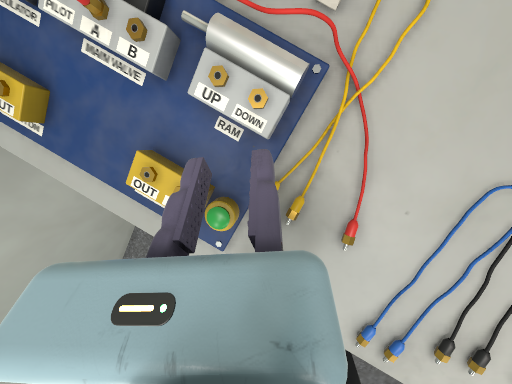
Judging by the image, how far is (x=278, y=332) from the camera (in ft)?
0.146

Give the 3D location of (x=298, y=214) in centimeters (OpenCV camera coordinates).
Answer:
(5.9, 3.1, 26.3)

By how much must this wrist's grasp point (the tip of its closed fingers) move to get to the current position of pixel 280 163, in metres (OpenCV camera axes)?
(0.036, -0.020, 0.143)

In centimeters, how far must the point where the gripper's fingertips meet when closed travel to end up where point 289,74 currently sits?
13.2

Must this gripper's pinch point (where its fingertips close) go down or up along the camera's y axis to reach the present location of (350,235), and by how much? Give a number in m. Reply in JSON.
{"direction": "down", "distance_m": 0.078}

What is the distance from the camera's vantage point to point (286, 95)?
0.668 feet

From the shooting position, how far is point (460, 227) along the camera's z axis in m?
0.245

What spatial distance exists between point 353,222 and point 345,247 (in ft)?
0.123

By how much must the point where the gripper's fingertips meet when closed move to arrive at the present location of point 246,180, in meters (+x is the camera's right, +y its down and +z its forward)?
(-0.011, 0.004, 0.146)

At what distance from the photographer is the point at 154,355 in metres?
0.046

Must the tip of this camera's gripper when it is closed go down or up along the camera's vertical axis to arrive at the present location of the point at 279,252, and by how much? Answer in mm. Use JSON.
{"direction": "down", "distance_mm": 39}

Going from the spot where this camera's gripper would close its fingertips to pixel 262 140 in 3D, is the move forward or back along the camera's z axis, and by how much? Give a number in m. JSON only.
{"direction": "forward", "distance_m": 0.130}

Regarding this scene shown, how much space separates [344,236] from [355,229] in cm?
1.7

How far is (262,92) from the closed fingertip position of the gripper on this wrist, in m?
0.121

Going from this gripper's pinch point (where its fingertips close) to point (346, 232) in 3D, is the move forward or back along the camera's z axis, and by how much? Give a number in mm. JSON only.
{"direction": "forward", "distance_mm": 141}

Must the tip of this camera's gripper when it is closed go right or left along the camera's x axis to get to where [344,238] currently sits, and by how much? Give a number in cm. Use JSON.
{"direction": "right", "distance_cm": 12.3}

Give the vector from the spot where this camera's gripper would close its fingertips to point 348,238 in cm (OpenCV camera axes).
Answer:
(12.7, 8.3, 13.8)

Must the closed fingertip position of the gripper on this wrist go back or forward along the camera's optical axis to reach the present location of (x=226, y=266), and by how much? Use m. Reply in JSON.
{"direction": "back", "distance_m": 0.061}

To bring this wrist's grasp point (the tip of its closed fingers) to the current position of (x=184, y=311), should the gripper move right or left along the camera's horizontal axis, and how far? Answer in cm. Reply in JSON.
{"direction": "left", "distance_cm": 1.7}
